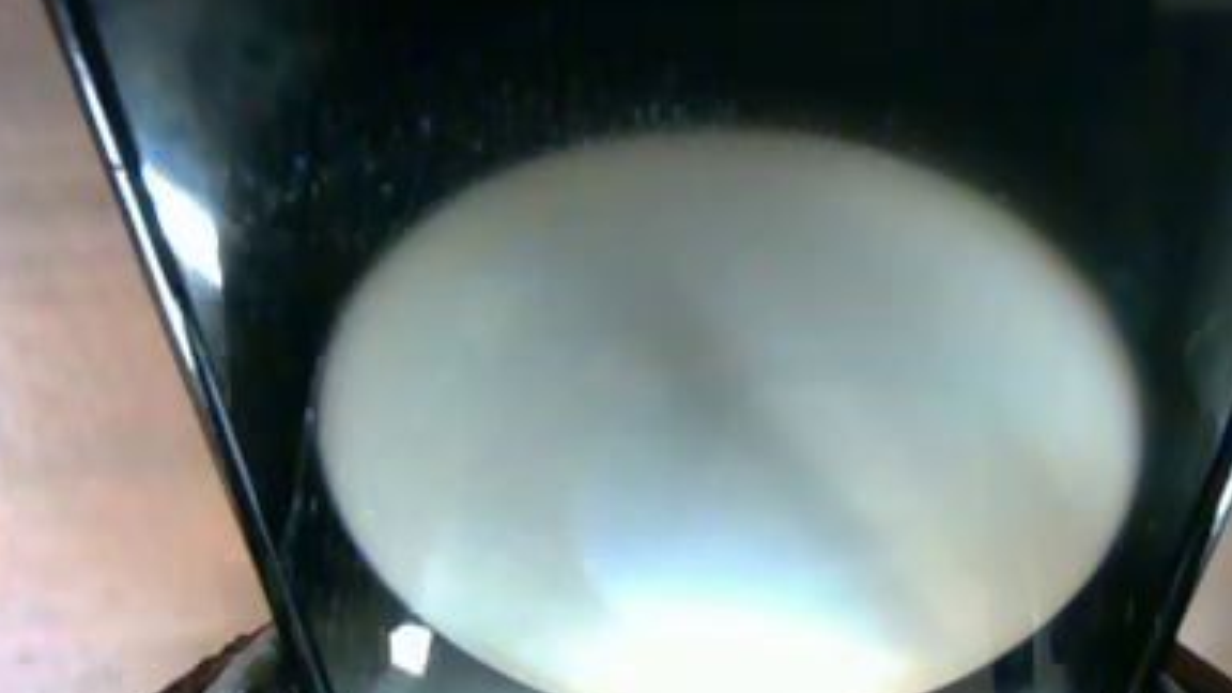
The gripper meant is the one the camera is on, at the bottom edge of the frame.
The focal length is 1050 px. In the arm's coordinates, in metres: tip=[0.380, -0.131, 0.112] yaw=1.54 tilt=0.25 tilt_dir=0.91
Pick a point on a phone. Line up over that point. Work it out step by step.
Phone: pixel (742, 110)
Spot straight below the gripper: (729, 688)
Gap right in the image ≈ -0.001 m
Gap up in the image ≈ 0.059 m
Image right, in the arm's axes = (cos(yaw), sin(yaw)) = (cos(1.54), sin(1.54)) = (0.031, 1.000)
Image up, in the arm's axes = (-sin(yaw), cos(yaw)) = (-1.000, 0.031)
Move = gap right × image right + gap up × image up = -0.001 × (0.031, 1.000) + 0.059 × (-1.000, 0.031) = (-0.059, 0.001) m
Goal = tip + move = (0.380, -0.131) + (-0.059, 0.001) = (0.321, -0.130) m
Distance to move = √((-0.059)² + 0.001²) = 0.059 m
Lined up before moving (within 0.02 m)? 0.059 ≥ 0.02, so no
